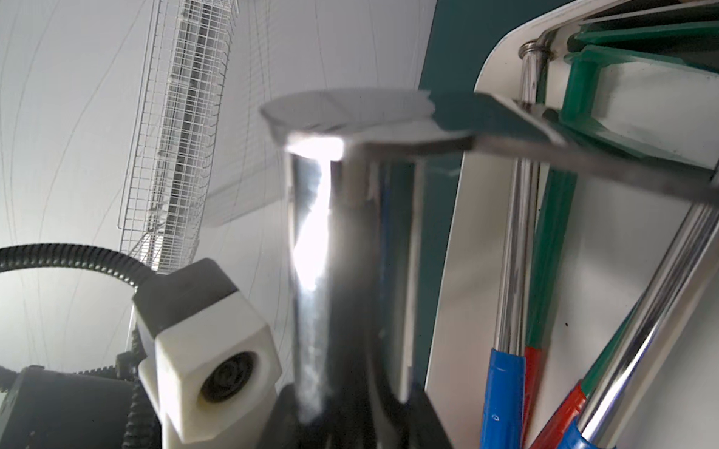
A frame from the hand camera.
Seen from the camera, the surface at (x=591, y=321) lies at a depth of 0.32 m.
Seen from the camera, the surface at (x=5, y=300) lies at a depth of 0.62 m.
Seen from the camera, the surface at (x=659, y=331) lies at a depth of 0.23 m.
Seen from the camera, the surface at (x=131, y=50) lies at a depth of 0.58 m.
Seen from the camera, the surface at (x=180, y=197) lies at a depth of 0.65 m.
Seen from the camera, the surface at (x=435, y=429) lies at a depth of 0.08 m.
